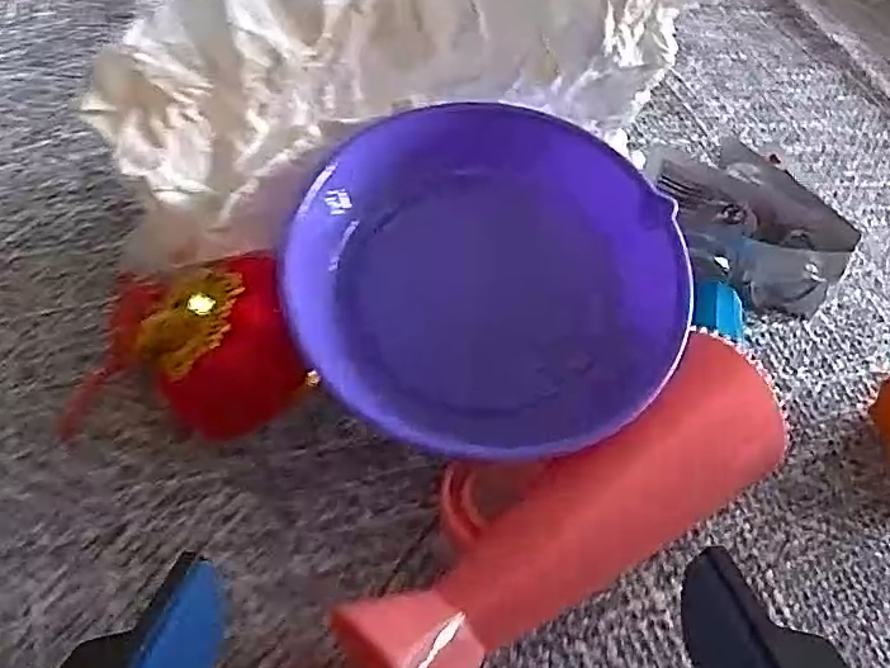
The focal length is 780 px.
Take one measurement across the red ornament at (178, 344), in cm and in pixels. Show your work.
Real size ≈ 3.1 cm
Endpoints: (168, 277), (193, 432)
Size in the image = sqrt((193 - 168)^2 + (432 - 277)^2) = 157 px
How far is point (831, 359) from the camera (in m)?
0.20
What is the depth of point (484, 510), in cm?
13.7
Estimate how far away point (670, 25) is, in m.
0.15
